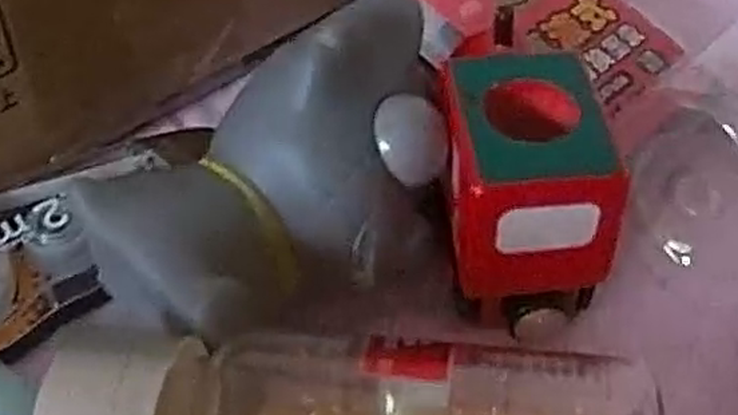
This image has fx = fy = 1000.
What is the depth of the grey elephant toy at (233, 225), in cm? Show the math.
Real span ~ 6.4 cm
Opposite edges: (117, 299), (430, 103)
Span in pixels = sqrt((430 - 117)**2 + (299 - 103)**2) = 369 px
Distance from the camera = focal length * real span / span in pixels = 1000 * 6.4 / 369 = 17.3 cm
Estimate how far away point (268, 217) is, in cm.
17.0
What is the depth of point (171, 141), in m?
0.220
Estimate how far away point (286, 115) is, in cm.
17.1
